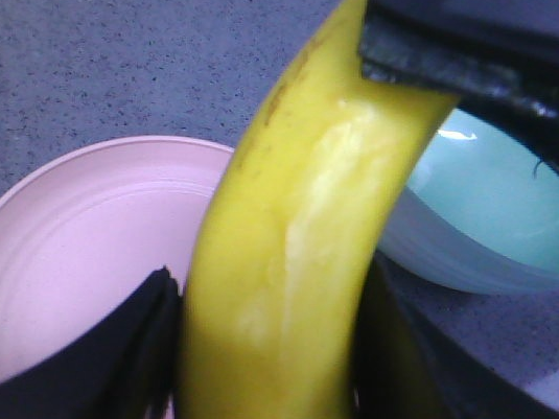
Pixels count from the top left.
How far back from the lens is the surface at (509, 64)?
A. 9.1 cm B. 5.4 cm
A
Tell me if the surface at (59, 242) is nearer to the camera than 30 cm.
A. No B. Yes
B
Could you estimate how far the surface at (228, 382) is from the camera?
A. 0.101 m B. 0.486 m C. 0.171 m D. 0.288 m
A
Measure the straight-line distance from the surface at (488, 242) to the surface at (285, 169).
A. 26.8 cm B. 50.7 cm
A
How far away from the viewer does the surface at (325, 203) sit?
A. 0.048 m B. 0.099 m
B
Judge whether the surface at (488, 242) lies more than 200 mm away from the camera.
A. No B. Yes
B
